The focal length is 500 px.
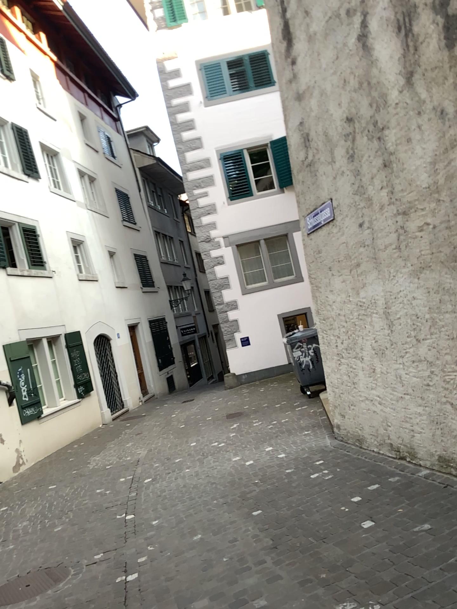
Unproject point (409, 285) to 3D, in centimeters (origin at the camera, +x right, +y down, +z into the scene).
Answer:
(142, -10, 395)

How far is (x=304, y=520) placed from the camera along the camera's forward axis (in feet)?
13.0

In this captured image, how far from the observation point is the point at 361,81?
4078 millimetres

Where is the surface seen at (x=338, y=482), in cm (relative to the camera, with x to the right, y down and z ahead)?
(100, 168, 458)

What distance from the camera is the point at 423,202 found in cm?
355

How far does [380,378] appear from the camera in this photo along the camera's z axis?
4727mm

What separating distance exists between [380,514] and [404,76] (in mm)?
3091

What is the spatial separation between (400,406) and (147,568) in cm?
252

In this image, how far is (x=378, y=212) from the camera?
423 cm

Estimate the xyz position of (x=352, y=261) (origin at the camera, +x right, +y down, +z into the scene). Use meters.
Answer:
(1.23, -0.36, 4.98)

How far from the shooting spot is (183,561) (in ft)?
13.1

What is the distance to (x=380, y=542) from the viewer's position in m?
3.20

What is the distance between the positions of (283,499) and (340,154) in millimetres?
3247

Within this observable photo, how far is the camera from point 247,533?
4141 millimetres

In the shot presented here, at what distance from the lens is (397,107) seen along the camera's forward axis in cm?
363
